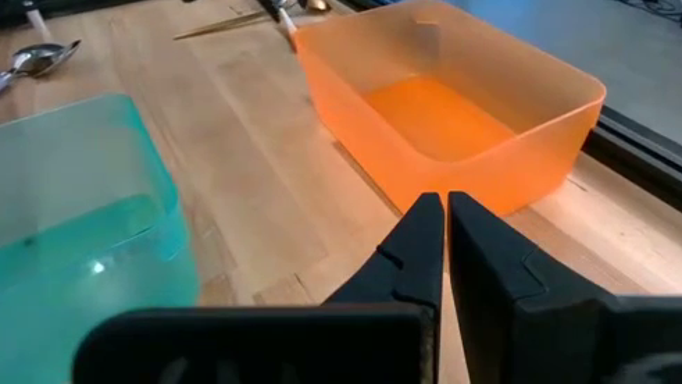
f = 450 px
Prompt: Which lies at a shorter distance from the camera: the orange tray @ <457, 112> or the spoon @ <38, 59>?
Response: orange tray

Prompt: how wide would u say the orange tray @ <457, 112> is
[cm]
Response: 19.8

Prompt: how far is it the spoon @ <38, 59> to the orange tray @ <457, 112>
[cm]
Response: 39.7

